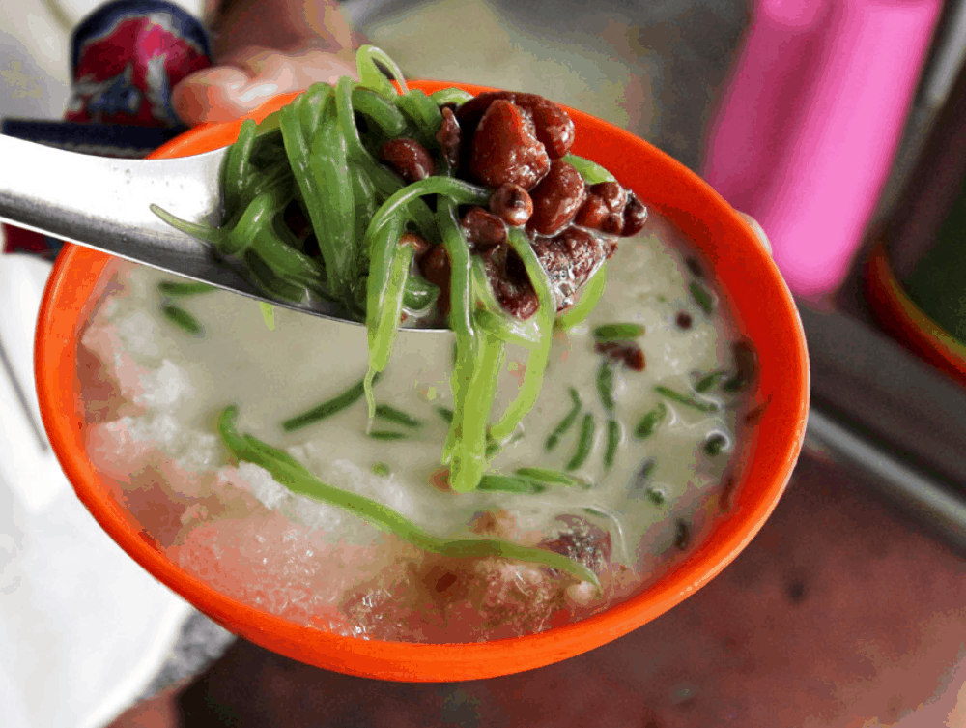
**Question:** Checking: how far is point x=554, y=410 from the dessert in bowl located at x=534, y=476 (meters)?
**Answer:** 0.018 m.

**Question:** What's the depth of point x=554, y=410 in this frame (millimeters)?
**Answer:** 229 mm.

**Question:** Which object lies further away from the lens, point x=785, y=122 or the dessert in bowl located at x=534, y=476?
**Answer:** Point x=785, y=122.

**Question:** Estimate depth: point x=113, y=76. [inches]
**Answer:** 10.9 in.

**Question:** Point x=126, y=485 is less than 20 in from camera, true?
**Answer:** Yes.

